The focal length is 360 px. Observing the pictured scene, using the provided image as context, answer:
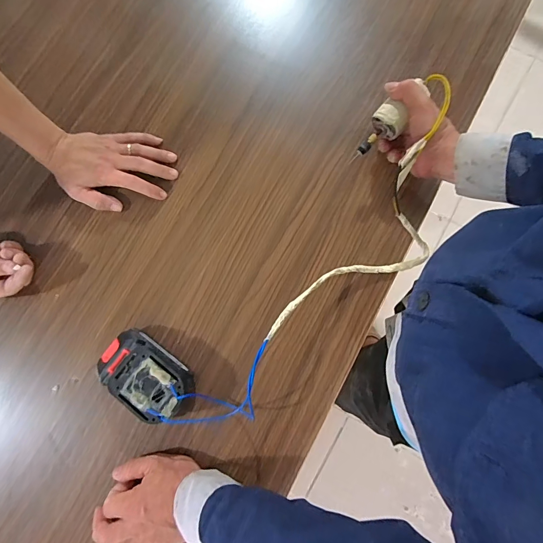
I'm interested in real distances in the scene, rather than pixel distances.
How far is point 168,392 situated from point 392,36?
2.104 ft

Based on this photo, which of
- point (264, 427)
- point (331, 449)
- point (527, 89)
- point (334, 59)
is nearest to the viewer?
point (264, 427)

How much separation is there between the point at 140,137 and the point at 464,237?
46.8 cm

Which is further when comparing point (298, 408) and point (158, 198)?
point (158, 198)

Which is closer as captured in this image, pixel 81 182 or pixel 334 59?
pixel 81 182

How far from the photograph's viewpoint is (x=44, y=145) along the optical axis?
0.51m

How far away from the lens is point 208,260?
0.52m

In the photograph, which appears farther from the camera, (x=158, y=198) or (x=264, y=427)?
(x=158, y=198)

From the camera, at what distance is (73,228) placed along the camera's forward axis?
0.54 meters

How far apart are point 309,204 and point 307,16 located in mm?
334

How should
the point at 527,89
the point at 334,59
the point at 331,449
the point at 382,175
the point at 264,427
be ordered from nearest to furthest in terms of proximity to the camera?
the point at 264,427
the point at 382,175
the point at 334,59
the point at 331,449
the point at 527,89

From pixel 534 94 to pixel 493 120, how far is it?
16.9 centimetres

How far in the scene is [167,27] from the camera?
1.965 feet

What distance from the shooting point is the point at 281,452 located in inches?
18.49

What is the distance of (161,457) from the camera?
0.45 meters

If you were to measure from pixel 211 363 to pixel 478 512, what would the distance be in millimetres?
363

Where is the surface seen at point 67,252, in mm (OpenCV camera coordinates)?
(-302, -29, 536)

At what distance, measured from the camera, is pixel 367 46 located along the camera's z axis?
23.30 inches

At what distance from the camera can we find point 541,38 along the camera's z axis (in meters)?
1.47

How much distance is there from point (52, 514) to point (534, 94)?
6.551ft

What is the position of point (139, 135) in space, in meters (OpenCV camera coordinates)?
(-0.201, -0.207, 0.552)

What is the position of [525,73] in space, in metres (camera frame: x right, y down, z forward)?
(1.038, -0.811, 1.480)

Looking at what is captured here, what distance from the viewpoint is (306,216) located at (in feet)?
1.75
